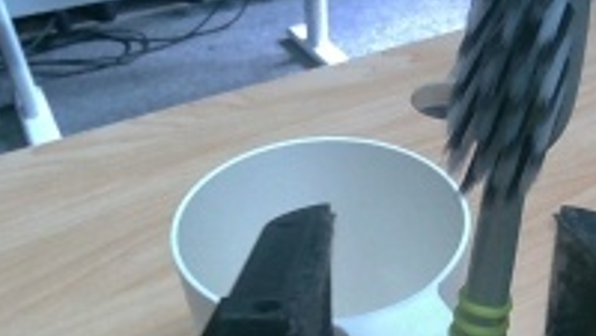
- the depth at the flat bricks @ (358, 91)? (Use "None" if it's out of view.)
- None
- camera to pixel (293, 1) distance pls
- That's 87.8 inches.
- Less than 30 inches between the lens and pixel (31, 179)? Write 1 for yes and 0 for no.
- 1
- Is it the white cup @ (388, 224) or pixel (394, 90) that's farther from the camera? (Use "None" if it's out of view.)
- Pixel (394, 90) is farther.
